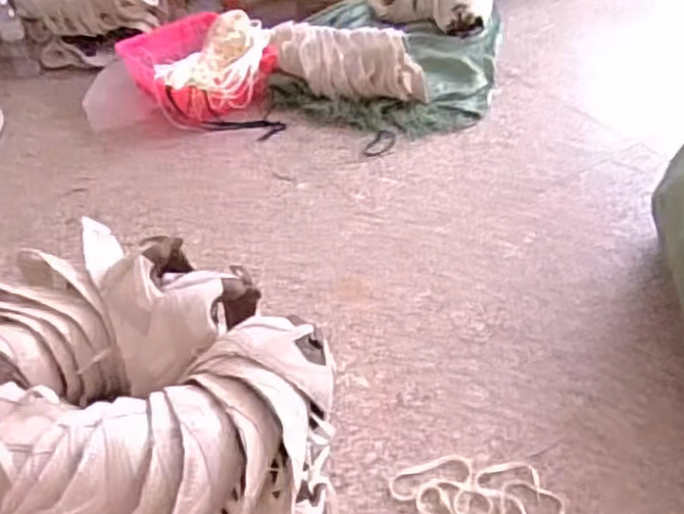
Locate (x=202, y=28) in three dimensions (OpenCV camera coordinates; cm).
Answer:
(-35.2, -57.4, 181.3)

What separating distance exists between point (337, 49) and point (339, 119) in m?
0.173

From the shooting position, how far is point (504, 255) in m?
1.311

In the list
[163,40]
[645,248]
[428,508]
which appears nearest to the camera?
[428,508]

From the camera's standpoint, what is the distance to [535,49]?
1.931 m

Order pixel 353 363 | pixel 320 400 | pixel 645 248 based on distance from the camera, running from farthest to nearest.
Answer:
pixel 645 248
pixel 353 363
pixel 320 400

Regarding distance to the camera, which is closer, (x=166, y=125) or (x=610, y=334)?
(x=610, y=334)

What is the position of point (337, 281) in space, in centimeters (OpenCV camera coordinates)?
(-0.8, 4.3, 128.6)

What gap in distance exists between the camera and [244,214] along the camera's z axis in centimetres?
142.9

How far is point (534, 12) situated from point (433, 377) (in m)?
1.377

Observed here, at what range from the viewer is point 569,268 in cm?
127.1

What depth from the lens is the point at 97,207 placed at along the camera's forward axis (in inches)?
57.92

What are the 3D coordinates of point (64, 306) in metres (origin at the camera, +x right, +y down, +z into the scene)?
(-0.294, 0.052, 0.761)

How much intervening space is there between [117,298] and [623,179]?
1083mm

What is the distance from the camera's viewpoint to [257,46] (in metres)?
1.755

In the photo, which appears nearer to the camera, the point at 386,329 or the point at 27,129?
the point at 386,329

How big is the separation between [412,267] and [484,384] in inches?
11.16

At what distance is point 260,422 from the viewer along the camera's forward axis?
665 mm

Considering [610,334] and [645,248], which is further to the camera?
[645,248]

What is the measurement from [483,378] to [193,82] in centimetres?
96.4

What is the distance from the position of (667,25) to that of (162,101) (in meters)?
1.381

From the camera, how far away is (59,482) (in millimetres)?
612

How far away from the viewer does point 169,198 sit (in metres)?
1.486
